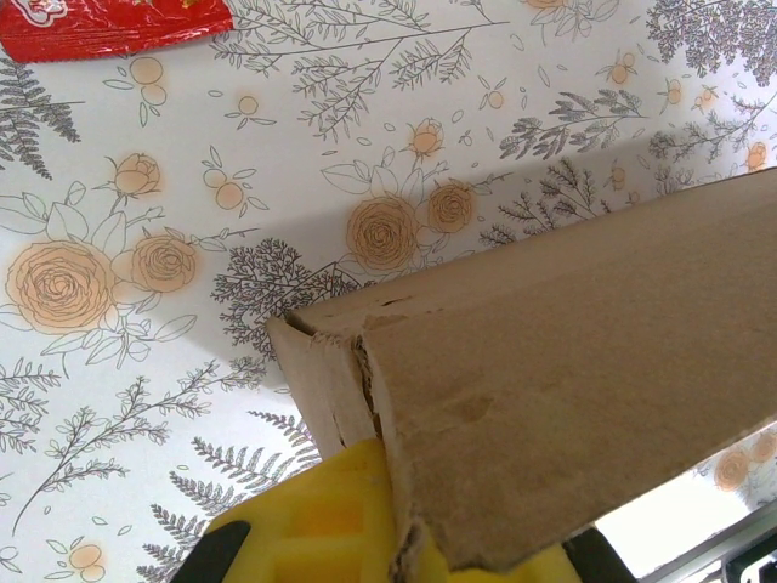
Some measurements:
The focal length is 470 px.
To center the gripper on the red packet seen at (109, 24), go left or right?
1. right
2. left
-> 2
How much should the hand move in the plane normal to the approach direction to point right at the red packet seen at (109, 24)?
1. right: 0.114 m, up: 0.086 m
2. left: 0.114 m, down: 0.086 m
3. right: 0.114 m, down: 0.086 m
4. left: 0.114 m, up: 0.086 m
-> 4
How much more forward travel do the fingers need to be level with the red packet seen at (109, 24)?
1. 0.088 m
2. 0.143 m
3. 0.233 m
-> 2
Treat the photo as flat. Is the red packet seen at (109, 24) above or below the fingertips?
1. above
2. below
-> 1
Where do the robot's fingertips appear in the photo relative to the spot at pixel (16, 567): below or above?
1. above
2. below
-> 1
